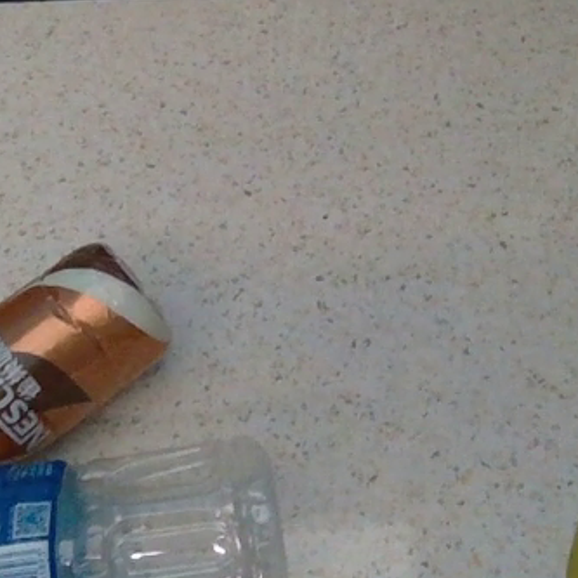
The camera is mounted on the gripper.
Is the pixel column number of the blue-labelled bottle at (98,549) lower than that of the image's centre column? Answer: yes
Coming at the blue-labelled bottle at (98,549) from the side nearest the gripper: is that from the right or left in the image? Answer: right
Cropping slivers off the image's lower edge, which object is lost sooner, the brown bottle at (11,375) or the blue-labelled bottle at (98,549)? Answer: the blue-labelled bottle
